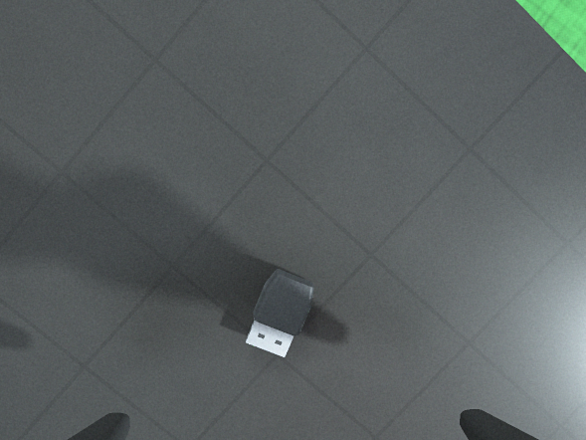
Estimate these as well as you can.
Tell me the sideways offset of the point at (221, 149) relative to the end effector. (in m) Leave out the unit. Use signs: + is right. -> -0.023
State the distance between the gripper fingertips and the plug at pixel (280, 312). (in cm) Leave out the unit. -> 3.4
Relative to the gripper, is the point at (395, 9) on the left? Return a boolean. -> False
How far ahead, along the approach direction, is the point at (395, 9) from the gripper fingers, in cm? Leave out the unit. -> 3.1
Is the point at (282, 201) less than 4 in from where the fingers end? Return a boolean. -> True
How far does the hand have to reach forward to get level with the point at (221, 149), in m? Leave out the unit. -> 0.030
